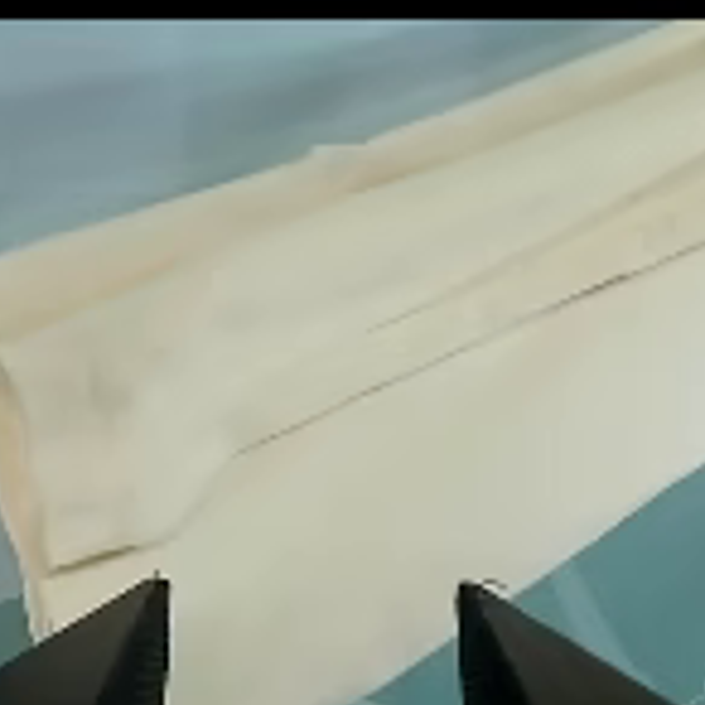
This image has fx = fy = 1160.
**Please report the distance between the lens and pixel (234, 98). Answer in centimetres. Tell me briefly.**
Pixel (234, 98) lies at roughly 22.9 cm from the camera.

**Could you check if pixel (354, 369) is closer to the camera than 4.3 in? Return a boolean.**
false

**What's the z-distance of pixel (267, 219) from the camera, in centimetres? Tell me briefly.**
Relative to the camera, pixel (267, 219) sits at a depth of 23.8 cm.

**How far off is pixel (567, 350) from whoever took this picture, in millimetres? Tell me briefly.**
From the lens, pixel (567, 350) is about 321 mm away.

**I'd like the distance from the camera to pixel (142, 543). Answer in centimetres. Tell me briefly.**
Seen from the camera, pixel (142, 543) lies at a depth of 23.2 cm.

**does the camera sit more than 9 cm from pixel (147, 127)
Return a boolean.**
true

